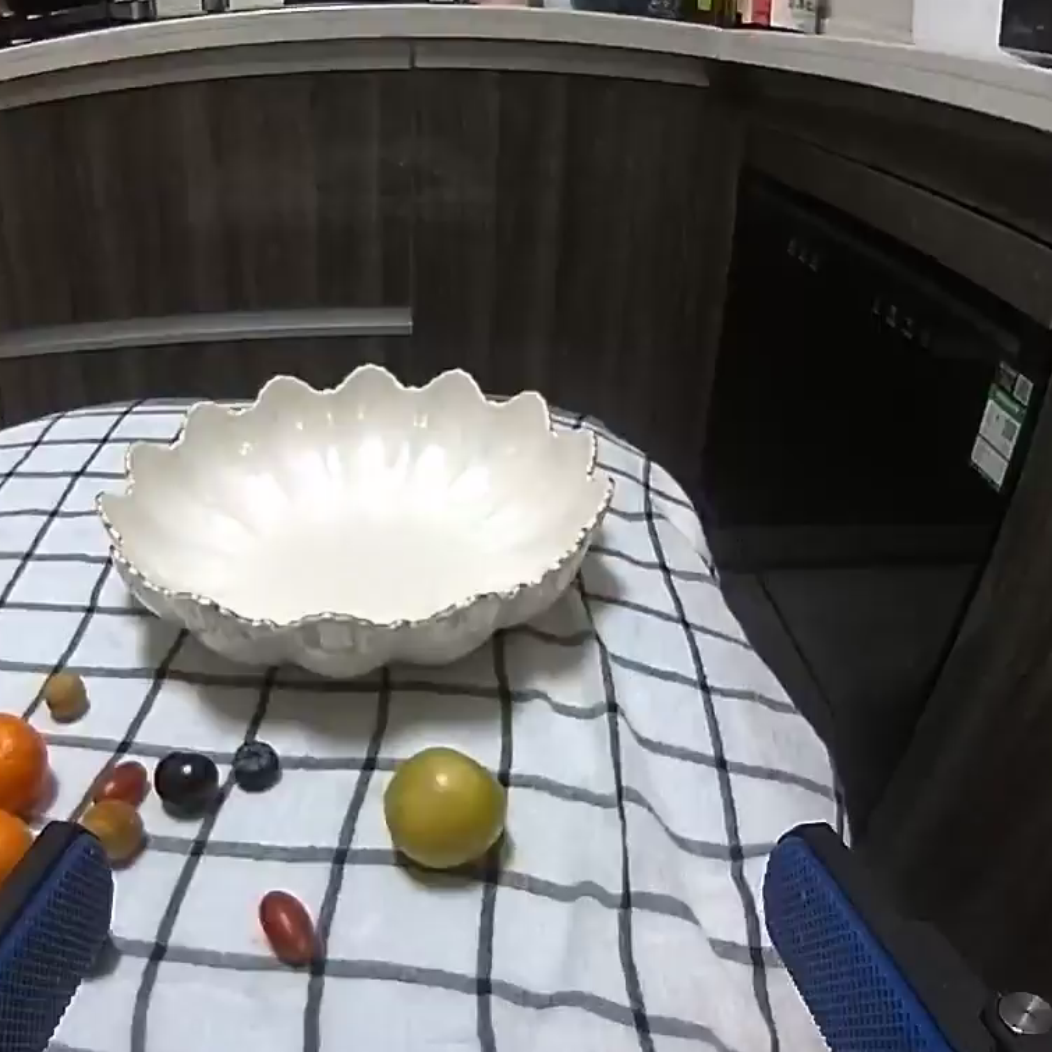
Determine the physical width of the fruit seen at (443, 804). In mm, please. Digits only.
47
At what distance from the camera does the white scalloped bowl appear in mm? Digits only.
545
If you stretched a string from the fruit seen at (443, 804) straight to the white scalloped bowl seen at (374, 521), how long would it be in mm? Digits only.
263
